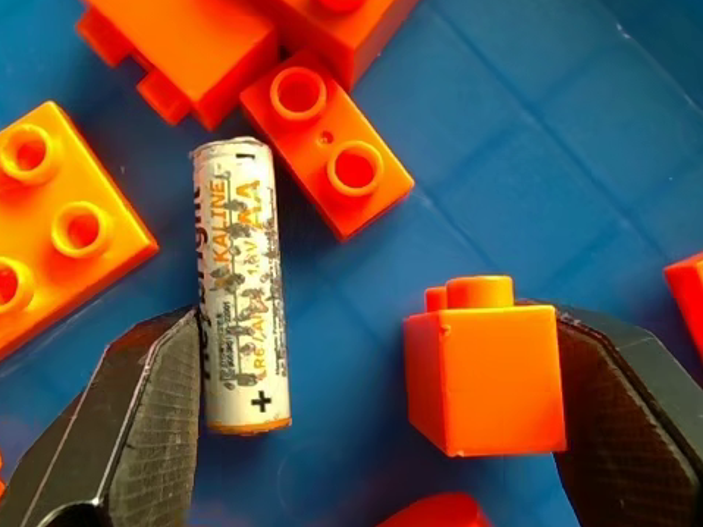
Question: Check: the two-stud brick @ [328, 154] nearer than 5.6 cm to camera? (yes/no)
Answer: no

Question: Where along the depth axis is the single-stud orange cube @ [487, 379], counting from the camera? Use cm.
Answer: 8.0 cm

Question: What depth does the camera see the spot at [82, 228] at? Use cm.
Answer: 9.4 cm

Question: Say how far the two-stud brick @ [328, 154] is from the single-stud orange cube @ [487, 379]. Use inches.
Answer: 1.7 in

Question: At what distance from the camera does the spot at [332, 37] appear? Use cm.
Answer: 9.1 cm

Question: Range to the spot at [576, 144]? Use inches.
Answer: 4.5 in

